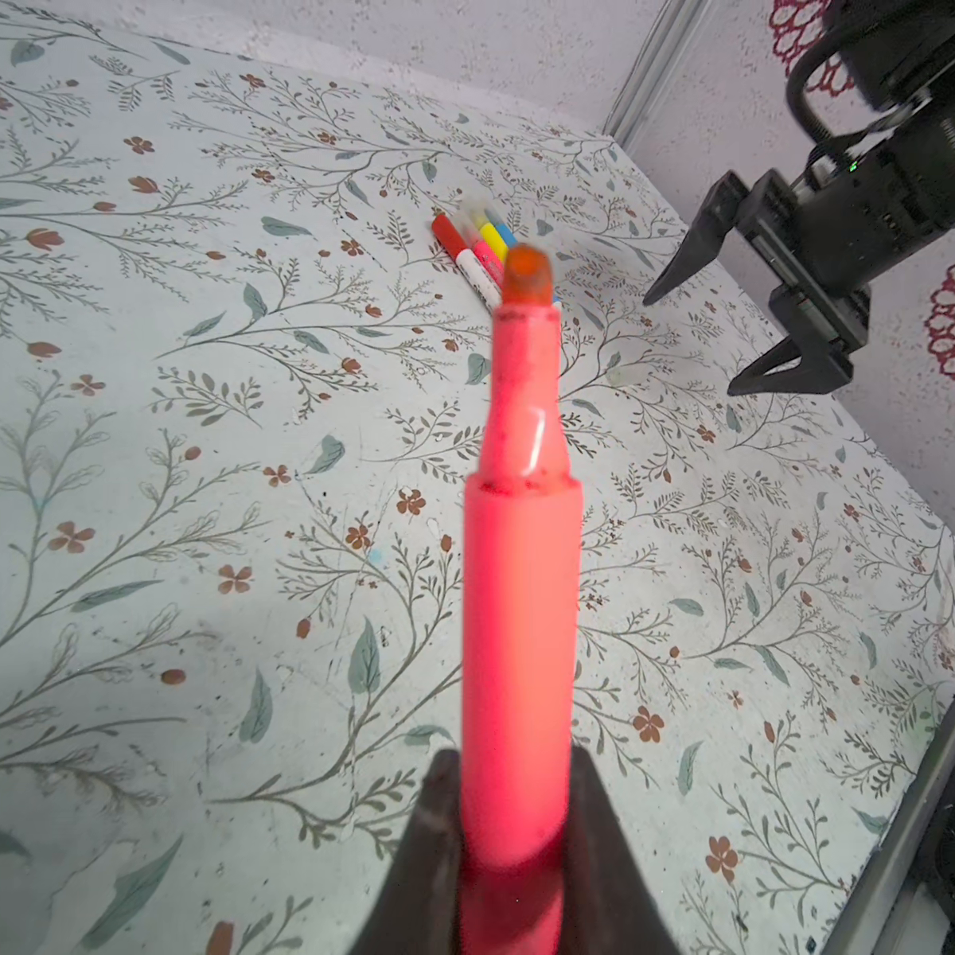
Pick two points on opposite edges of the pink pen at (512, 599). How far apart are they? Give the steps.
Real span ≈ 1.4 cm
Edges: (463, 599), (577, 600)
Span in pixels = √((577 − 463)² + (600 − 599)²) = 114 px
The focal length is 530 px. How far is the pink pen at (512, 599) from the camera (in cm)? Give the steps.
Depth = focal length × real span ÷ span in pixels = 530 × 1.4 ÷ 114 = 6.5 cm
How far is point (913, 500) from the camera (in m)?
0.560
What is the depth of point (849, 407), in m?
0.656
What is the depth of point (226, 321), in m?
0.307
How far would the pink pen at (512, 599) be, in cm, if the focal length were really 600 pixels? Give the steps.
Depth = focal length × real span ÷ span in pixels = 600 × 1.4 ÷ 114 = 7.4 cm
